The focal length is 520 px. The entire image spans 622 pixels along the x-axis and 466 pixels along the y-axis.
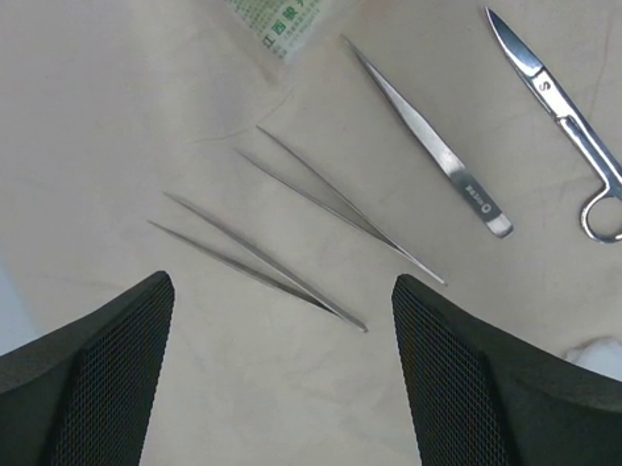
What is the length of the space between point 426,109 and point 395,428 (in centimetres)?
18.4

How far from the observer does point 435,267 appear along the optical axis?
278 mm

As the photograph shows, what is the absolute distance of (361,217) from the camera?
0.270 meters

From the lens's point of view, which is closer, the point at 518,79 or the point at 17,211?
the point at 518,79

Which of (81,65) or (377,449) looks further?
(377,449)

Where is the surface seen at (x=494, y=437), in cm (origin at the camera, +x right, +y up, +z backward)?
(2.8, -3.1, -8.0)

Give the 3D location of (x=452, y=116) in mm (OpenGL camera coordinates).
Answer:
(69, 57, -253)

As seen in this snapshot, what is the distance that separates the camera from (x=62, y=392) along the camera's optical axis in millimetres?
75

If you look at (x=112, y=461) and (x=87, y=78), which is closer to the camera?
(x=112, y=461)

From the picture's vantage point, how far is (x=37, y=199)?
10.76 inches

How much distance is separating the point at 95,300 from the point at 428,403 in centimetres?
23.1

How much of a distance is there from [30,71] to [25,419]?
0.791 feet

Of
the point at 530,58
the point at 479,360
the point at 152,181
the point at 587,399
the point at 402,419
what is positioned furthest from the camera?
the point at 402,419

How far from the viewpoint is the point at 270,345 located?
0.968 feet

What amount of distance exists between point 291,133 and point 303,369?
0.443 feet

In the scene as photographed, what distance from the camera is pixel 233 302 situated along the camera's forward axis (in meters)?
0.288

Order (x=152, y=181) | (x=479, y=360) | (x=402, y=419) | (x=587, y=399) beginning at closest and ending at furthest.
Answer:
(x=587, y=399) → (x=479, y=360) → (x=152, y=181) → (x=402, y=419)

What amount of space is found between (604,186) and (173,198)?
220mm

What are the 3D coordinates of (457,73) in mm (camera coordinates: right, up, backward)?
(70, 77, -246)

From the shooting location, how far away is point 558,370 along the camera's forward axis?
0.082 metres

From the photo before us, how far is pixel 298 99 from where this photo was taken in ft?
0.828

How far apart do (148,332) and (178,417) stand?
214 millimetres

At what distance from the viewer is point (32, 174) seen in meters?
0.269
